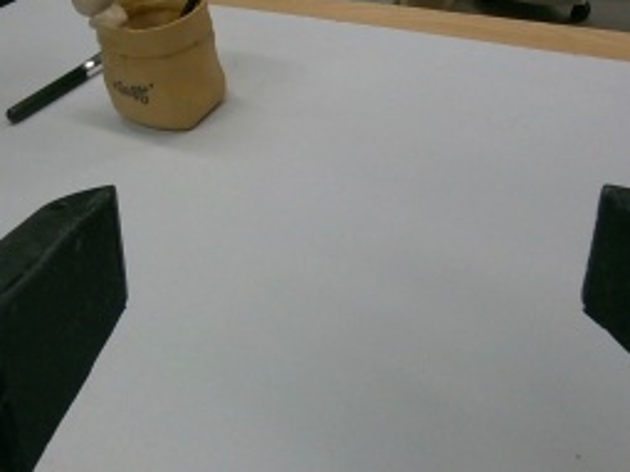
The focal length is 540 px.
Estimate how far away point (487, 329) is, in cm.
22.8
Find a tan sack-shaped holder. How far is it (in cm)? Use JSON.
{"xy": [161, 70], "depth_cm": 34.5}
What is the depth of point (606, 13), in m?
1.792
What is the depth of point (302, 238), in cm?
28.2
